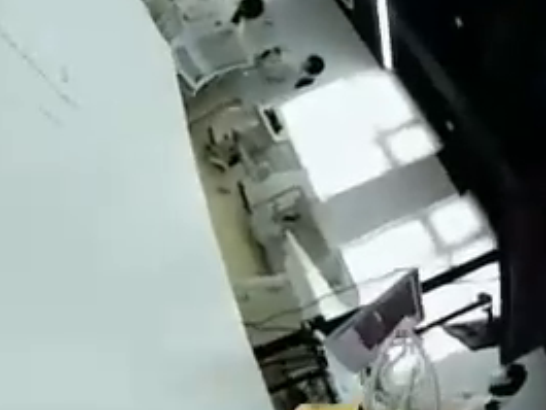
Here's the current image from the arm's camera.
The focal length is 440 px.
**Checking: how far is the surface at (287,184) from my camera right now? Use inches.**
I'd say 203.8 in.

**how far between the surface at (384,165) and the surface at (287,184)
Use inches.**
Estimated: 47.8 in.

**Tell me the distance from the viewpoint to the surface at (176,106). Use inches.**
That's 38.3 in.

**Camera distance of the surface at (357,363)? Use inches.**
Roughly 39.3 in from the viewpoint.

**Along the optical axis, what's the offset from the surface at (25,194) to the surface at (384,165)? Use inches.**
Roughly 193.0 in farther from the camera.

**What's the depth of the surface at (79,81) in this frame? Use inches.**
It's 20.0 in away.

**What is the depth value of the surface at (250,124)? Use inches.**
I'd say 187.5 in.

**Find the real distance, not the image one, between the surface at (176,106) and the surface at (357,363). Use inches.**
Estimated: 29.2 in.

